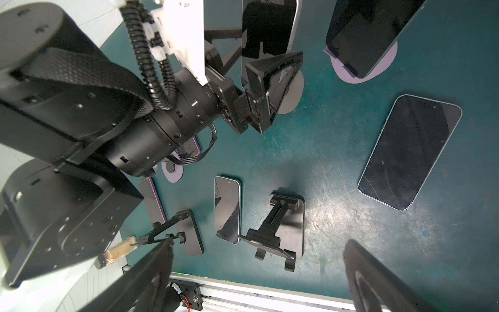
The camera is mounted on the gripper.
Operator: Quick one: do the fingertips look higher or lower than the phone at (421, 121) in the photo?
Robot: lower
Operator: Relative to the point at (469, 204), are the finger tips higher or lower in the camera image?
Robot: lower
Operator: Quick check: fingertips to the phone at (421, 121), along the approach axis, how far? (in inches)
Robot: 6.7
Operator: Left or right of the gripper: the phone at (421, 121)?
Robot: right
